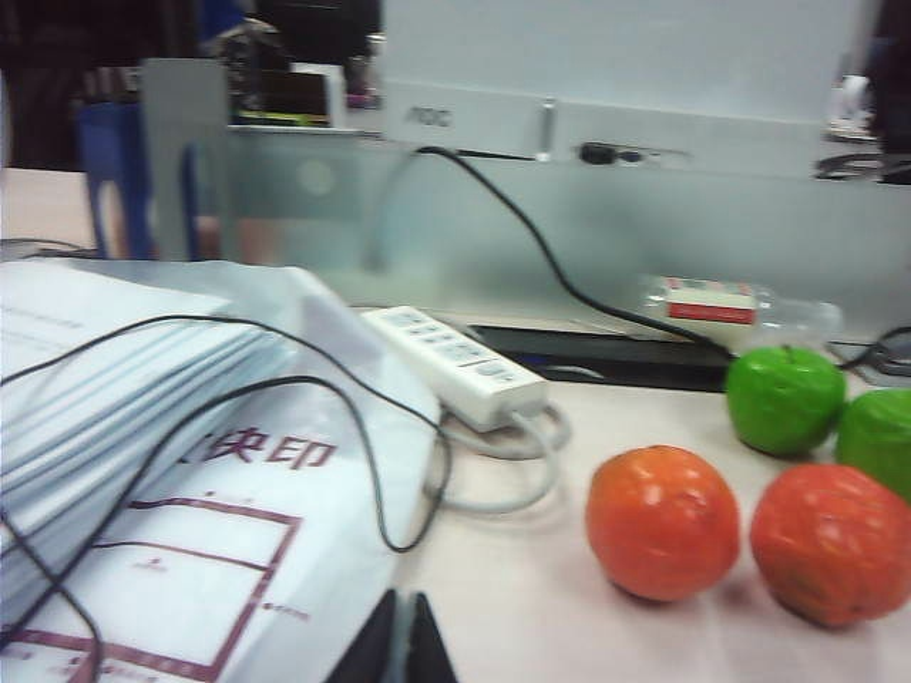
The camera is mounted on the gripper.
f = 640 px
Listing the orange-red fruit at (662, 530) and the power strip at (486, 387) by position from left to right, someone accidentally reversed the order. Which ended up last, the orange-red fruit at (662, 530) or the power strip at (486, 387)?
The power strip.

Would it be false to say the green apple at (786, 392) is to the left of the power strip at (486, 387) from the camera's view?
Yes.

Using the usual image convention with the origin at the top-left corner, which has a greater row index: the power strip at (486, 387) or the orange-red fruit at (662, 530)?
The orange-red fruit.

Suppose a cable pulls the power strip at (486, 387) and the orange-red fruit at (662, 530) toward the lens at the same speed. Does the orange-red fruit at (662, 530) arrive first?
Yes.

Dragging the orange-red fruit at (662, 530) to the left in the image: away from the centre or toward the centre?
Toward the centre.

If this were one lens of a stereo pair, which would show the smaller disparity between left and right images: the orange-red fruit at (662, 530) or the power strip at (486, 387)?
The power strip.

